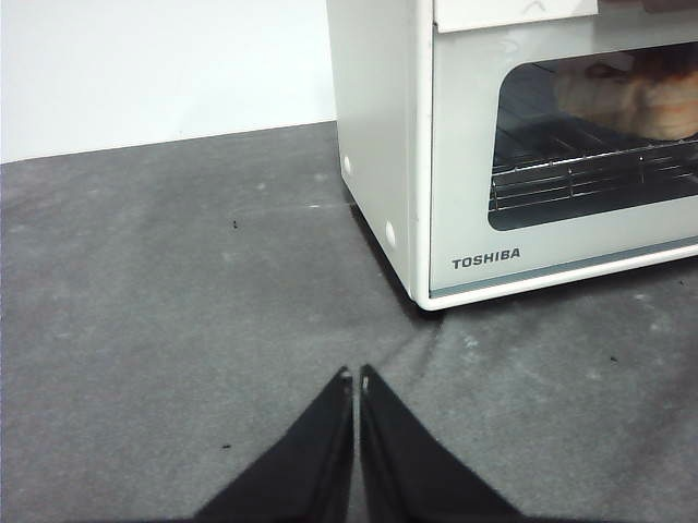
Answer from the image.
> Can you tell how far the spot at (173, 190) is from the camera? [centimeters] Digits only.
52.7
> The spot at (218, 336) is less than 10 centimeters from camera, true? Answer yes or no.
no
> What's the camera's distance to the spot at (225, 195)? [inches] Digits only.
20.0
